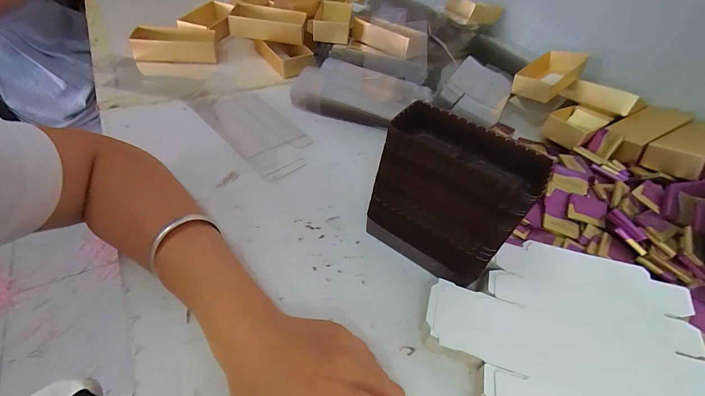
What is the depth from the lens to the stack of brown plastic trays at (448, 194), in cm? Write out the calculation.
Edge pixels: (388, 128), (543, 196)
Physical size parallel to the image plane ≈ 14.7 cm
Apparent size = √((543 - 388)² + (196 - 128)²) = 169 px
Focal length ≈ 320 px
Distance = focal length × physical size / apparent size = 320 × 14.7 / 169 = 27.8 cm
